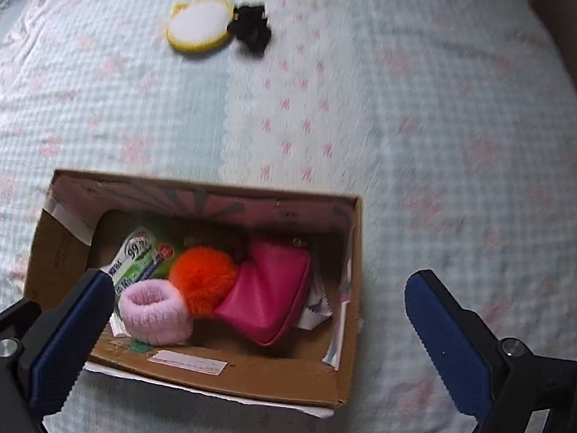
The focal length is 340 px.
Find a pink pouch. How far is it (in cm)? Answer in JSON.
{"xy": [264, 302], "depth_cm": 28.5}
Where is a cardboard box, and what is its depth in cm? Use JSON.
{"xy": [90, 211], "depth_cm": 36.5}
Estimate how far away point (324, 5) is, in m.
0.457
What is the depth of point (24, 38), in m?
0.574
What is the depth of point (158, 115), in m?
0.436
